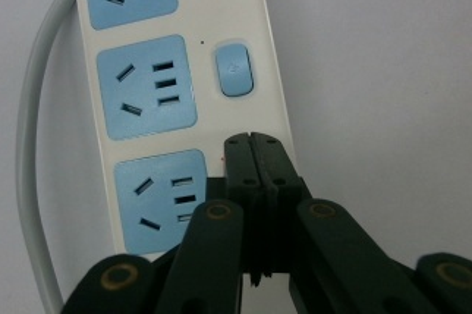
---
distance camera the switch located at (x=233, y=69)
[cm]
11 centimetres.
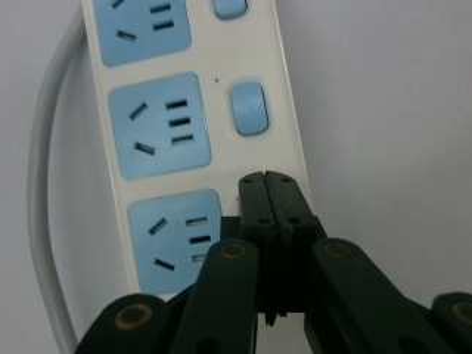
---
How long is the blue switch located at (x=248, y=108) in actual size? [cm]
2 centimetres.
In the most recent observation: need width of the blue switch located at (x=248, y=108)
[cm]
1 centimetre.
